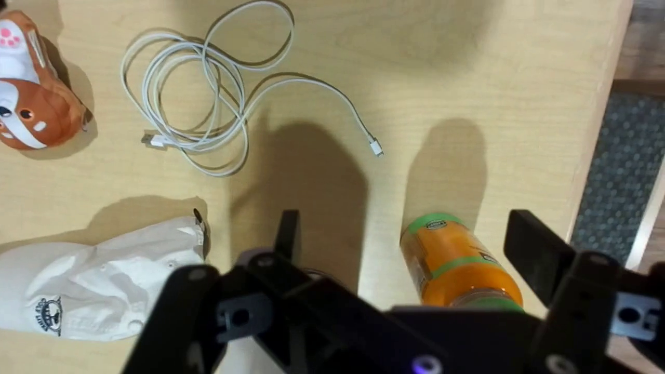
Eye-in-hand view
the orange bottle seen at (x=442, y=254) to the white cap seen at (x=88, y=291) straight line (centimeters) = 37.9
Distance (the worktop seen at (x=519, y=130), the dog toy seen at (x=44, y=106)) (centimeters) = 51.2
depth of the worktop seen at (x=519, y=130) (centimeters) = 44.7
